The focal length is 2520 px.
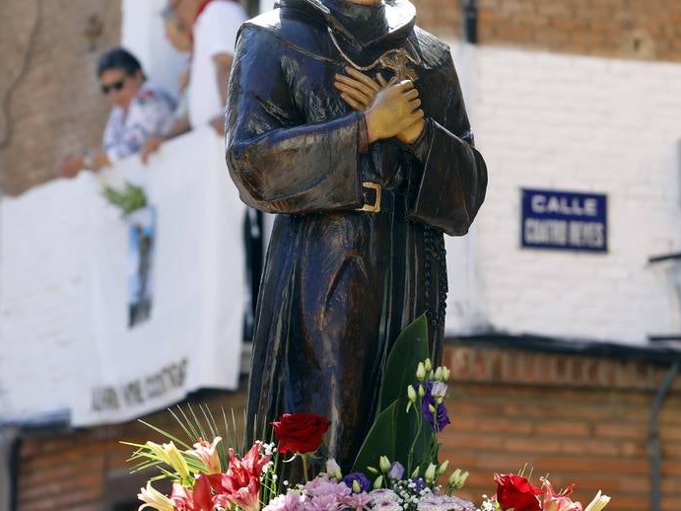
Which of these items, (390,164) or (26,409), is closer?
(390,164)

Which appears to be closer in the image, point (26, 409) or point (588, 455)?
point (588, 455)

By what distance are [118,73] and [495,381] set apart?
286 centimetres

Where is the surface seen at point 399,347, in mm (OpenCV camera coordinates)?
(128, 199, 5478)

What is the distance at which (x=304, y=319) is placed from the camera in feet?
18.5

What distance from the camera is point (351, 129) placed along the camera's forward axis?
18.1 ft

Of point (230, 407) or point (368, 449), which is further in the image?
point (230, 407)

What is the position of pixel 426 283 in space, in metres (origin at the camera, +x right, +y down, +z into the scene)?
(0.19, 0.06, 5.74)

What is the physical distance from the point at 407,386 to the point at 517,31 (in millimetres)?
7291

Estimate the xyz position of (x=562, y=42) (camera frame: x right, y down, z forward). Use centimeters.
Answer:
(110, -106, 1263)

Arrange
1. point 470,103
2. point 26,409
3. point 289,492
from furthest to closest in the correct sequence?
point 26,409 → point 470,103 → point 289,492

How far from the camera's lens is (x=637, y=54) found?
12.8 metres

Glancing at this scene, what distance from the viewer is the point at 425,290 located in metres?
5.74

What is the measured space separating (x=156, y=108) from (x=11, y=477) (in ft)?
9.87

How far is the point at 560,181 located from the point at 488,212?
0.46 m

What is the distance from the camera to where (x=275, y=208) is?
5601mm

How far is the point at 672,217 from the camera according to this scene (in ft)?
41.7

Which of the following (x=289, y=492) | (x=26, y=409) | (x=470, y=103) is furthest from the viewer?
(x=26, y=409)

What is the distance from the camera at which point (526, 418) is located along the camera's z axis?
1239cm

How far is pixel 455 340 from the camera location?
12.1 m

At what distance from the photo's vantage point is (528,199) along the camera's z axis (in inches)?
489

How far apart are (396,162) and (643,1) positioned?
7378 mm

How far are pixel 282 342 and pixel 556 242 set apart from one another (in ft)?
22.7
